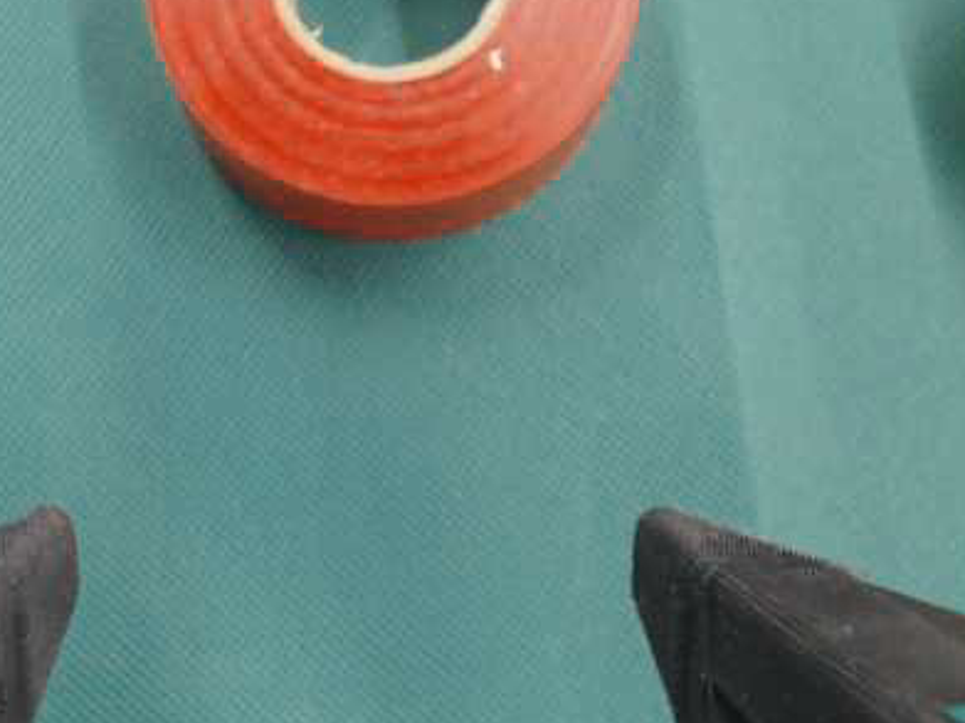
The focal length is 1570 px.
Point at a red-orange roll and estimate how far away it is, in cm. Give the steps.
Position in the image: (425, 149)
Edge pixels: (169, 71), (618, 71)
Apparent size = 618 - 169 = 449 px
True size ≈ 6.6 cm
Distance = focal length · true size / apparent size = 1570 · 6.6 / 449 = 23.1 cm
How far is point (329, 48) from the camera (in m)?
0.251
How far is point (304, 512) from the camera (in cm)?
24.1
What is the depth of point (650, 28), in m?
0.250
